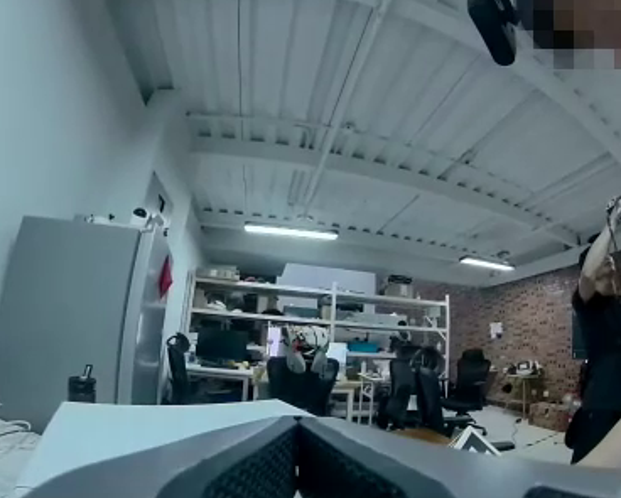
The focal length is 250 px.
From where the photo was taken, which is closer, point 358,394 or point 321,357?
point 321,357

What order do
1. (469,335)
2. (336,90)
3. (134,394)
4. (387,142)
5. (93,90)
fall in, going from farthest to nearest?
(469,335) > (387,142) > (336,90) > (93,90) > (134,394)

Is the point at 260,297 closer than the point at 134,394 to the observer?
No

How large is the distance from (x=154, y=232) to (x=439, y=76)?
1.98 m

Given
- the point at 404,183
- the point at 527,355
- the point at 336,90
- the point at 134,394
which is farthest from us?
the point at 527,355

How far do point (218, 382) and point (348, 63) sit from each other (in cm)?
353.5

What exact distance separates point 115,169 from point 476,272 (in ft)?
17.99

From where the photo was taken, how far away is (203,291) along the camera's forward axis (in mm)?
3214

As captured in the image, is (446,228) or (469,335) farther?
(469,335)

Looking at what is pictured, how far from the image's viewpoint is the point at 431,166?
2473 millimetres

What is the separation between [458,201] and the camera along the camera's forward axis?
2.65 meters

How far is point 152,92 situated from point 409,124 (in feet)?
6.75

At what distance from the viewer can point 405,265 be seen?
4.24m

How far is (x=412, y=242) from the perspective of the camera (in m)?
4.11

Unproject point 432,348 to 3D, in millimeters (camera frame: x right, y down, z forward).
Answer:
(714, 551, 1322)

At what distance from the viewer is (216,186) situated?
10.090 feet

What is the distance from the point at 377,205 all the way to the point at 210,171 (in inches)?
81.38

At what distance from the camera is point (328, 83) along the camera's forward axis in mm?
1754

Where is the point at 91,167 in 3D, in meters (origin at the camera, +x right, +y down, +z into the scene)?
(-1.188, -0.499, 1.136)

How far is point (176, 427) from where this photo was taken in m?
0.30

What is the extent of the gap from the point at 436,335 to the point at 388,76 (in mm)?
3778

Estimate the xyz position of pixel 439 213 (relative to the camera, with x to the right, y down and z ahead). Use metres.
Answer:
(1.711, -0.505, 3.267)

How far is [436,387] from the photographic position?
3.811 ft
